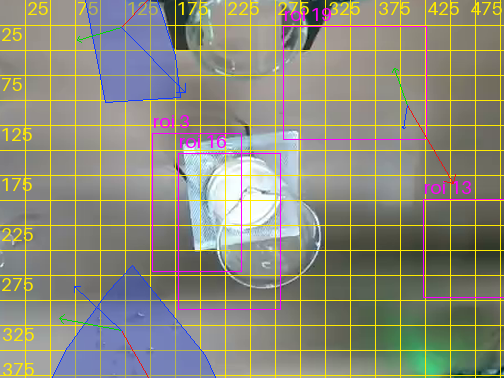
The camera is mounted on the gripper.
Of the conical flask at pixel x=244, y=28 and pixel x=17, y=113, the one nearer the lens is the conical flask at pixel x=244, y=28.
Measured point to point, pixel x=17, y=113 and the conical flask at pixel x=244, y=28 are 477 millimeters apart.
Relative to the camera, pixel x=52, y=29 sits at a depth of 498 millimeters.
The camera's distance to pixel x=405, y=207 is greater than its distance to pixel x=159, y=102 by 132 millimeters.
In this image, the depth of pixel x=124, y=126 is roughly 554 millimeters.
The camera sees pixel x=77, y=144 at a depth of 549 millimeters.
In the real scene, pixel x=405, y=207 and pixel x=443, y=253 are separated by 118 millimeters, point to point.
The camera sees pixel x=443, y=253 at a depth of 732 millimeters.
